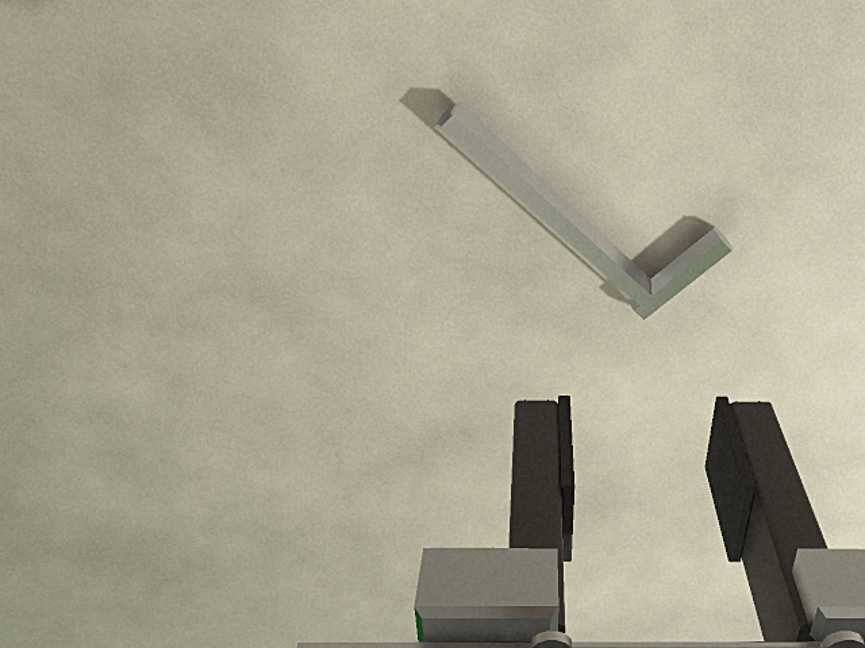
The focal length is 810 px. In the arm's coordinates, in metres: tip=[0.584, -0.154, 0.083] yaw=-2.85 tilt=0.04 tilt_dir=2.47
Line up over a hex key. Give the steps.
Hex key: at (573, 223)
Where the gripper would land: (595, 191)
Error right in the image ≈ -0.007 m
Error up in the image ≈ -0.005 m
Image right, in the arm's axes = (cos(yaw), sin(yaw)) = (cos(-2.85), sin(-2.85)) = (-0.958, -0.287)
Image up, in the arm's axes = (-sin(yaw), cos(yaw)) = (0.287, -0.958)
Move = error right × image right + error up × image up = -0.007 × (-0.958, -0.287) + (-0.005) × (0.287, -0.958) = (0.005, 0.007) m
New position = tip + move = (0.584, -0.154) + (0.005, 0.007) = (0.589, -0.147) m
Distance to move = √(0.005² + 0.007²) = 0.009 m
Lined up already (within 0.02 m)? 0.009 < 0.02, so yes
